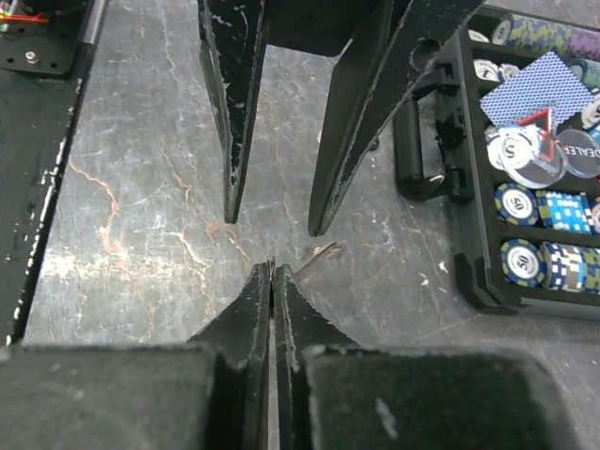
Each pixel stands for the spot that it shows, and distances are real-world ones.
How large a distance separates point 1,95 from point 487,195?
17.79 inches

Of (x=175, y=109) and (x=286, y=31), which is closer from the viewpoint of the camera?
(x=286, y=31)

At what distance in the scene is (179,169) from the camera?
37.3 cm

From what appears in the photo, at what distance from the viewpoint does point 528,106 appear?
399mm

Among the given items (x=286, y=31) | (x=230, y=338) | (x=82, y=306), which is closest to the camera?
(x=230, y=338)

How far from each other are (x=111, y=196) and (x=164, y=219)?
0.053 meters

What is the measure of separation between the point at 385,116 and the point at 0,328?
0.323 meters

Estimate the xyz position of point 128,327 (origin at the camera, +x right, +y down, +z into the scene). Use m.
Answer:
(-0.136, 0.081, 0.312)

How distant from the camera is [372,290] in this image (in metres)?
0.361

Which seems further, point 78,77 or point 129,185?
point 78,77

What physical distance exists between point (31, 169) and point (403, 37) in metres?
0.352

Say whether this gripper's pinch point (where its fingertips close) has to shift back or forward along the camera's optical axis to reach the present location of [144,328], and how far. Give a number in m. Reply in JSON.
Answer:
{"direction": "forward", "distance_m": 0.165}

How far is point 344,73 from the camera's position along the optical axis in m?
0.159

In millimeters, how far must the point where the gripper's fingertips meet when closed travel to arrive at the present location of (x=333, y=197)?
37

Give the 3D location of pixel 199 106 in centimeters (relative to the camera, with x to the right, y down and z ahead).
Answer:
(-10.2, -12.0, 40.4)

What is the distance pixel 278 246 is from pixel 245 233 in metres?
0.032

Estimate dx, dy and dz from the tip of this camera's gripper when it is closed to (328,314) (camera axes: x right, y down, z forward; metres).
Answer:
(0.034, 0.059, 0.197)

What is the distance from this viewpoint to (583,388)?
0.362 metres

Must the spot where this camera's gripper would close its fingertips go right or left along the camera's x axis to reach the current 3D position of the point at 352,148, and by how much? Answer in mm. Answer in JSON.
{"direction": "right", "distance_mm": 29}

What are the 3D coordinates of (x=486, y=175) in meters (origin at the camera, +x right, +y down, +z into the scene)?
(0.161, -0.043, 0.359)

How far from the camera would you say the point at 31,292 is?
31.0cm

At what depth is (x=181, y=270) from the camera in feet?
1.106

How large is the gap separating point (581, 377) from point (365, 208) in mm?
239

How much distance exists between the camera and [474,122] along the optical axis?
38.1 centimetres

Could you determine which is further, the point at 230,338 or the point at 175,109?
the point at 175,109

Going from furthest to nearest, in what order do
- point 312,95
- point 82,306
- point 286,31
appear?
point 312,95
point 82,306
point 286,31

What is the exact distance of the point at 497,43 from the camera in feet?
1.464
